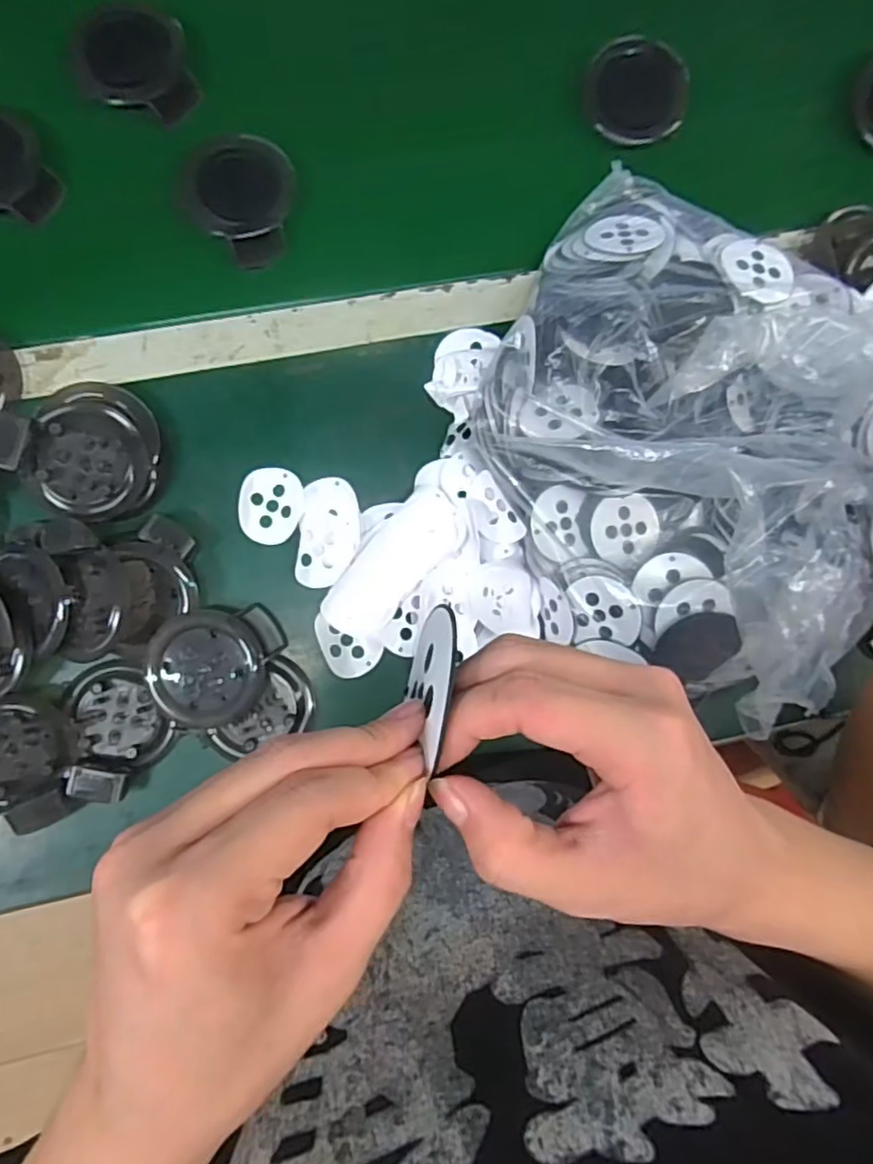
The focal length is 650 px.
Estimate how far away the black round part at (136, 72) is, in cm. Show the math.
Edge pixels: (77, 75), (194, 76)
Actual size ≈ 9.7 cm
Apparent size = √((194 - 77)² + (76 - 75)²) = 117 px
Depth = focal length × actual size / apparent size = 650 × 9.7 / 117 = 53.9 cm
